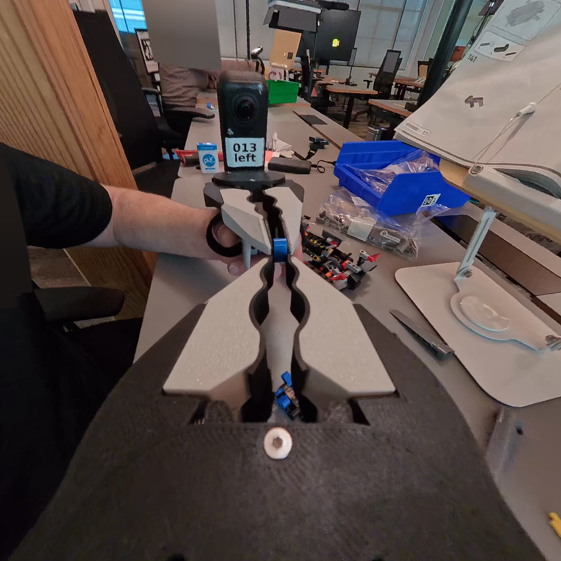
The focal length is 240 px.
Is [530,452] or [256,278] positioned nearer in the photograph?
[256,278]

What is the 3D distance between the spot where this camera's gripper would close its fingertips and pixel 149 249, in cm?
31.9

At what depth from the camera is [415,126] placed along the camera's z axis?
0.354m

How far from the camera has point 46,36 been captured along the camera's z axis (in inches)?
14.93

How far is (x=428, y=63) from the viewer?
14.811 feet

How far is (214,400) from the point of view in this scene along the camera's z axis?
0.198 feet

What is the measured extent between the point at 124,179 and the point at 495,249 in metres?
0.861

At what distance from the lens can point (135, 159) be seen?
1.155 m

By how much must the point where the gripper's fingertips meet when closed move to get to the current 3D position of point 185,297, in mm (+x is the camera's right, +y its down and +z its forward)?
(-137, 40, 187)

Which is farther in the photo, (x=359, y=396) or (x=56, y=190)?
(x=56, y=190)

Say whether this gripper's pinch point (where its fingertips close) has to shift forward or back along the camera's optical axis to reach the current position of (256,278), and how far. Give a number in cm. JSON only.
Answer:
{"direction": "back", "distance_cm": 4.3}

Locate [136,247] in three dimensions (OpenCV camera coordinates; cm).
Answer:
(-24.1, -5.5, 39.2)

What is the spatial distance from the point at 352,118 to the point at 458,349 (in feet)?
19.663

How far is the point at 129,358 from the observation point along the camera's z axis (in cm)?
38.5

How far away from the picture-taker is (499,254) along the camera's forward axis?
0.462 m

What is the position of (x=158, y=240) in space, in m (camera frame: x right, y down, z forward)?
(-0.188, -0.061, 0.362)

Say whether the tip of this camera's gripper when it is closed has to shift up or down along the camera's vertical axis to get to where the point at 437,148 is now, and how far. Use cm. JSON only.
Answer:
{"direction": "up", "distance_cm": 16.6}

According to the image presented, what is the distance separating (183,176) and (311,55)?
551.1cm

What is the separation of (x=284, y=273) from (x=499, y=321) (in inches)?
12.30

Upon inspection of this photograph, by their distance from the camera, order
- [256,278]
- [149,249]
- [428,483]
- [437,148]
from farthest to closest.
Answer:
1. [149,249]
2. [437,148]
3. [256,278]
4. [428,483]

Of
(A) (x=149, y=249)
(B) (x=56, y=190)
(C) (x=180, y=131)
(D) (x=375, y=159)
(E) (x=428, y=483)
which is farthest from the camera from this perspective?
(C) (x=180, y=131)

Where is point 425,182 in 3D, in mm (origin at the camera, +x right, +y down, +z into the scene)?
(306, -207, 497)

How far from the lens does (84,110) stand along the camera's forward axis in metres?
0.462

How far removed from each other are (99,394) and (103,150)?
1.682 feet

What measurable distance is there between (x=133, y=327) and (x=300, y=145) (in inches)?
34.26

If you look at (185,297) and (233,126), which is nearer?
(233,126)

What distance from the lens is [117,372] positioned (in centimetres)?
35.4
